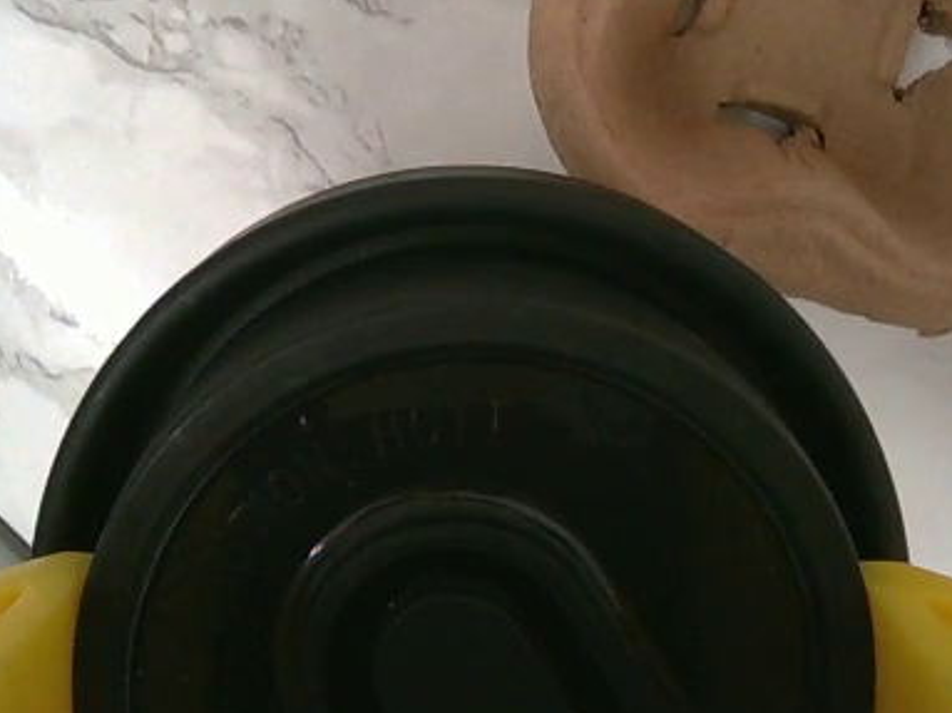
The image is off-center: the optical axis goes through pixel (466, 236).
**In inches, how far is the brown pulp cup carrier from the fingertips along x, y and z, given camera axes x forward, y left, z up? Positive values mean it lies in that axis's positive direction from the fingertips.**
(3.8, -3.3, 3.2)

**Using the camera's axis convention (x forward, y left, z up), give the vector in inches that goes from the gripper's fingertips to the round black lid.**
(-0.5, -0.1, 1.0)

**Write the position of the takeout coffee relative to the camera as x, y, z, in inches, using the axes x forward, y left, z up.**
(3.2, 0.0, -0.8)

